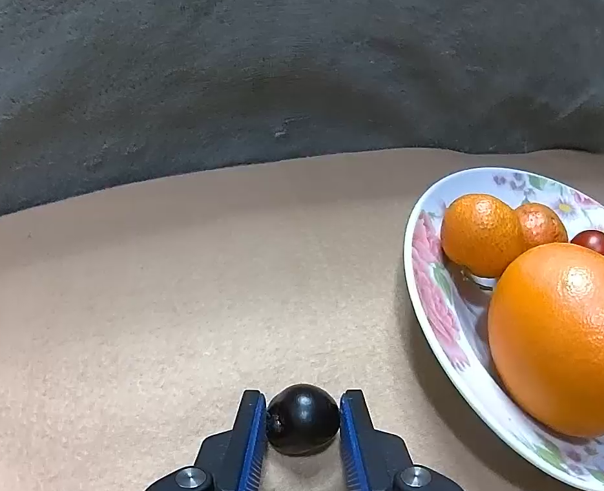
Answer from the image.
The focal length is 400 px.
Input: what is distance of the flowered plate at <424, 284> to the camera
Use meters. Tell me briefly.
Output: The flowered plate at <424, 284> has a depth from the camera of 0.143 m.
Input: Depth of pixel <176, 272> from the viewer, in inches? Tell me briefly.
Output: The distance from the camera to pixel <176, 272> is 6.5 in.
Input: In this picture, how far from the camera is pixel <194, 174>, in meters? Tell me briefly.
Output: In camera coordinates, pixel <194, 174> has a depth of 0.217 m.
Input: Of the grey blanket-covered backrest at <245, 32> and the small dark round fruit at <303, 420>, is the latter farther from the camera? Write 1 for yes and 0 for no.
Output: 0
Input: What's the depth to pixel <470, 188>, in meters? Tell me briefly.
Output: The depth of pixel <470, 188> is 0.193 m.
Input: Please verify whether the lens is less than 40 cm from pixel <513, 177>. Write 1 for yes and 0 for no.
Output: 1
